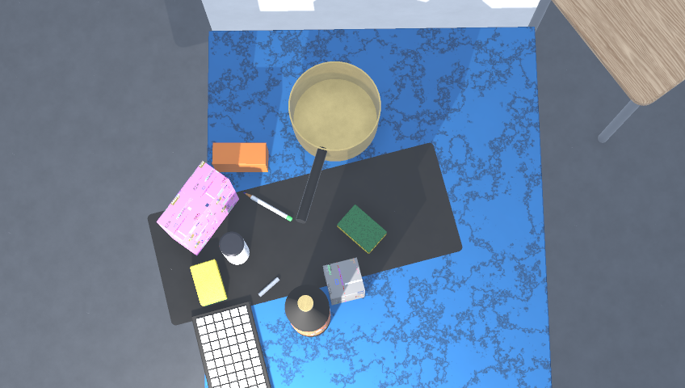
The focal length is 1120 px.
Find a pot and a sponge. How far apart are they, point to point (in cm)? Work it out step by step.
Pot: pixel (332, 117), depth ≈ 252.5 cm
Sponge: pixel (208, 282), depth ≈ 242.1 cm
Offset across the image ≈ 45.0 cm
Depth offset = 252.5 − 242.1 = 10.4 cm
Distance = √(offset across the image² + depth offset²) = √(45.0² + 10.4²) = 46.2 cm
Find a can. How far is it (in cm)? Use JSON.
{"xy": [234, 247], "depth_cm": 233.7}
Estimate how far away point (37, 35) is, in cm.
346.6
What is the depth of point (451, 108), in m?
2.53
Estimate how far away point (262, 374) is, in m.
2.40
